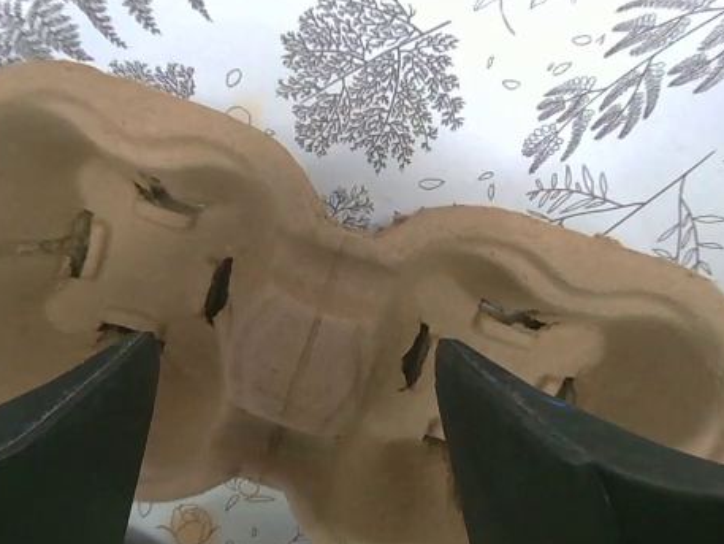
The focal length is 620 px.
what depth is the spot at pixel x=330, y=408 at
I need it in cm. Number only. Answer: 15.3
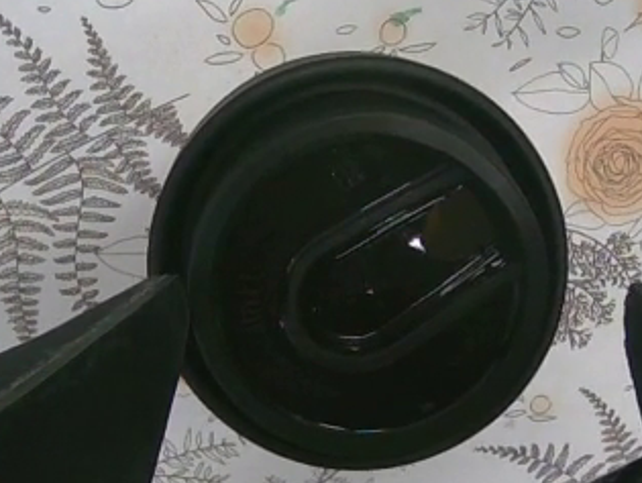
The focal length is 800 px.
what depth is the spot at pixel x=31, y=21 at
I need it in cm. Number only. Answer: 24.2
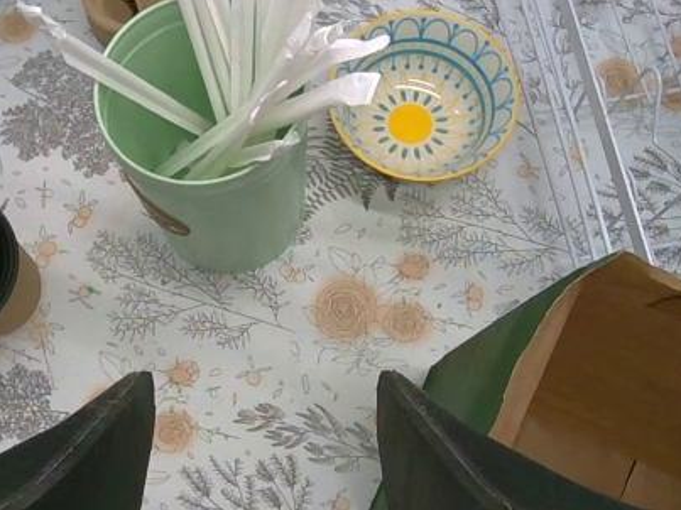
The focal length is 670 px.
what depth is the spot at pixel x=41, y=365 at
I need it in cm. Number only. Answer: 42.7
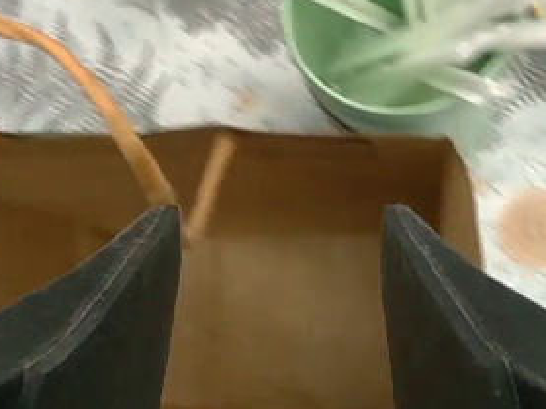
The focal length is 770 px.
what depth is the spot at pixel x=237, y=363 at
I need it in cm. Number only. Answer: 47.2
